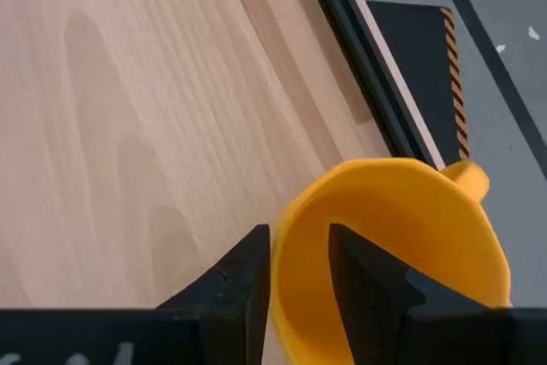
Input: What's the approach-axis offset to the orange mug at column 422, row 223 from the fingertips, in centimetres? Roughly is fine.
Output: 3
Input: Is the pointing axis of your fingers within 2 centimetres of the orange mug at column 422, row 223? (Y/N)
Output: N
